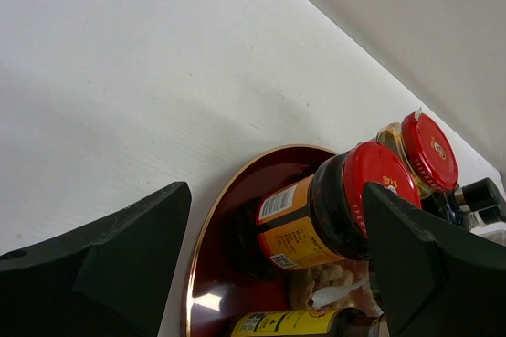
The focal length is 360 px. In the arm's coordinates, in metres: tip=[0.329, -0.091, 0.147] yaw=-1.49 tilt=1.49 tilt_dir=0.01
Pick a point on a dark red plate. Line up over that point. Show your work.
Dark red plate: at (217, 295)
Spot straight below the gripper: (141, 259)
Offset right in the image ≈ 0.055 m
Offset up in the image ≈ -0.016 m
Image right, in the arm's axes = (cos(yaw), sin(yaw)) = (cos(-1.49), sin(-1.49)) = (0.081, -0.997)
Image up, in the arm's axes = (-sin(yaw), cos(yaw)) = (0.997, 0.081)
Move = offset right · image right + offset up · image up = 0.055 · (0.081, -0.997) + (-0.016) · (0.997, 0.081) = (-0.011, -0.056) m
Target = tip + move = (0.329, -0.091) + (-0.011, -0.056) = (0.318, -0.147) m
Distance to move = √((-0.011)² + (-0.056)²) = 0.057 m
Lined up to begin with (within 0.02 m)? 0.057 ≥ 0.02, so no
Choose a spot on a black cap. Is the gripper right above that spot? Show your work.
Black cap: at (496, 214)
Spot straight below the gripper: (141, 259)
Offset right in the image ≈ 0.239 m
Offset up in the image ≈ 0.053 m
Image right, in the arm's axes = (cos(yaw), sin(yaw)) = (cos(-1.49), sin(-1.49)) = (0.081, -0.997)
Image up, in the arm's axes = (-sin(yaw), cos(yaw)) = (0.997, 0.081)
Move = offset right · image right + offset up · image up = 0.239 · (0.081, -0.997) + 0.053 · (0.997, 0.081) = (0.072, -0.234) m
Target = tip + move = (0.329, -0.091) + (0.072, -0.234) = (0.401, -0.325) m
Distance to move = √(0.072² + (-0.234)²) = 0.245 m
Lined up (within 0.02 m)? 0.245 ≥ 0.02, so no
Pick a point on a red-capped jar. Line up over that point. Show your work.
Red-capped jar: at (416, 140)
Spot straight below the gripper: (141, 259)
Offset right in the image ≈ 0.125 m
Offset up in the image ≈ 0.079 m
Image right, in the arm's axes = (cos(yaw), sin(yaw)) = (cos(-1.49), sin(-1.49)) = (0.081, -0.997)
Image up, in the arm's axes = (-sin(yaw), cos(yaw)) = (0.997, 0.081)
Move = offset right · image right + offset up · image up = 0.125 · (0.081, -0.997) + 0.079 · (0.997, 0.081) = (0.089, -0.118) m
Target = tip + move = (0.329, -0.091) + (0.089, -0.118) = (0.418, -0.209) m
Distance to move = √(0.089² + (-0.118)²) = 0.148 m
Lined up to begin with (within 0.02 m)? 0.148 ≥ 0.02, so no
